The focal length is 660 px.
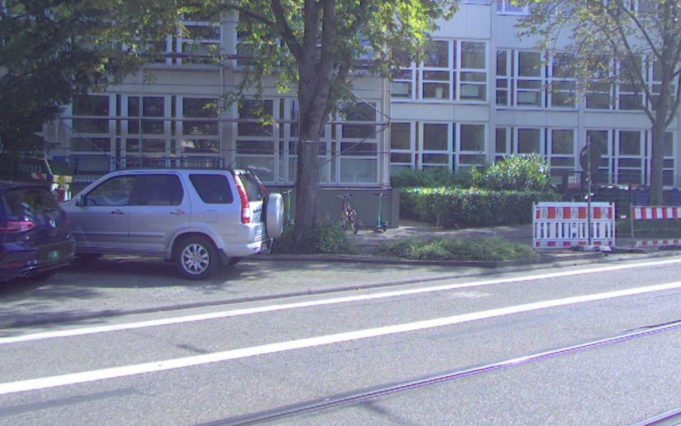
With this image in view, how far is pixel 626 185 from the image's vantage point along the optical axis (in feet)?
94.6

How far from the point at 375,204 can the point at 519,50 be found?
18133 mm

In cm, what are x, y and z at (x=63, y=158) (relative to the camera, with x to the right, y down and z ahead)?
(-907, -170, 2069)

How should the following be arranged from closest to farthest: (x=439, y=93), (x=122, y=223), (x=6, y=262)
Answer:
(x=6, y=262), (x=122, y=223), (x=439, y=93)

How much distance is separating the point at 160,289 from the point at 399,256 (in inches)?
192

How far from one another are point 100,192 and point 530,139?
2842 cm

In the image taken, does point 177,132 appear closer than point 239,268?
No

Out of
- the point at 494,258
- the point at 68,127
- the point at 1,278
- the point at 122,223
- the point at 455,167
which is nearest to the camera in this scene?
the point at 1,278

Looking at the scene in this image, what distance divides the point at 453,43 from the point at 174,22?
22.9 metres

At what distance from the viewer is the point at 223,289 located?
345 inches

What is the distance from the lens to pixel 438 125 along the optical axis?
3660 cm

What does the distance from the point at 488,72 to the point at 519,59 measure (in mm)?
5748

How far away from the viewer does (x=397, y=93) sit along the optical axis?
30.6 meters

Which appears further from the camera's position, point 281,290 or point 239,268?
point 239,268

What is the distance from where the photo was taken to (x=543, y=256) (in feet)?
42.7

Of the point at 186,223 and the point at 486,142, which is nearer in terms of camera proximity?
the point at 186,223

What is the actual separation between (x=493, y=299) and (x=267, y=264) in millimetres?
4107

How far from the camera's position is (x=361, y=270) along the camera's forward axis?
35.3ft

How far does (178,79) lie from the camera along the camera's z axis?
2145 centimetres

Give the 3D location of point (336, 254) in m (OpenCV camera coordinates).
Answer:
(-0.09, 0.72, 12.21)

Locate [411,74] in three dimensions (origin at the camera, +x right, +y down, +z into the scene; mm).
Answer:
(3248, -6165, 30534)

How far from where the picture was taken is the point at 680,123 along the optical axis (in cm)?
3996

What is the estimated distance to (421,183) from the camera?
24824mm
